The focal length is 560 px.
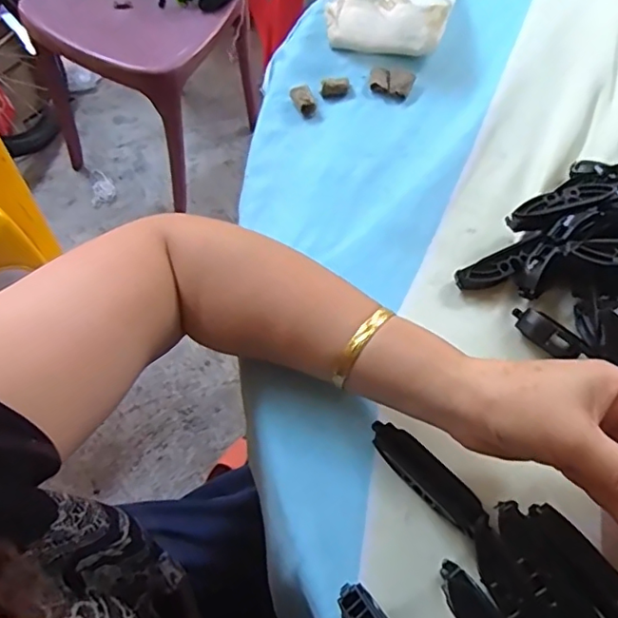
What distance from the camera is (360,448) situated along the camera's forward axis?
0.335 meters

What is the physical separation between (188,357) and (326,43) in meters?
0.872

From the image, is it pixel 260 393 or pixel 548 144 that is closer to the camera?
pixel 260 393

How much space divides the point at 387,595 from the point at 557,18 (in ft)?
1.715

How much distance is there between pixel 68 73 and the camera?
1685mm

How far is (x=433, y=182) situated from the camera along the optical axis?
43.8 cm

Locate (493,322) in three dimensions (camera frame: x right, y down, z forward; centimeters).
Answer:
(12.6, 0.9, 38.2)

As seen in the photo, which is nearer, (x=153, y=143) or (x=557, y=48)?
(x=557, y=48)

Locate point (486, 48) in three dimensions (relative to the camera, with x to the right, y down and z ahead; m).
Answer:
(0.162, -0.239, 0.511)

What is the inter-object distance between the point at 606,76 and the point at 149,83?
899 millimetres

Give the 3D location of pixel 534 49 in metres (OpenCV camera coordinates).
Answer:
(0.204, -0.234, 0.506)

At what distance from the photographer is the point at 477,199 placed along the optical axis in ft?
1.411

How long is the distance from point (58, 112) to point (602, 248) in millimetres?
1699

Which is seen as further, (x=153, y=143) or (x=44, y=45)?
(x=153, y=143)

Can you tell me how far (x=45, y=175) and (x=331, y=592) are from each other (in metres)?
1.543

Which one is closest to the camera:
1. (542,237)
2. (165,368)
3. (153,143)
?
(542,237)

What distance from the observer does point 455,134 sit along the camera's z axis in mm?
461

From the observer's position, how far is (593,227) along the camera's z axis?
14.90 inches

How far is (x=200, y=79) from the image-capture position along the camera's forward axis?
1.786 m

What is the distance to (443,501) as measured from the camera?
0.310 m

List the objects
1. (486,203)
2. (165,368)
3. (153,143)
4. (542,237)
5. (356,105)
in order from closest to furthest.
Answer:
(542,237) < (486,203) < (356,105) < (165,368) < (153,143)

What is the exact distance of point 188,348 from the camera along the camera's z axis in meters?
1.265

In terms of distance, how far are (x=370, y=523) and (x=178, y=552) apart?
0.622 ft
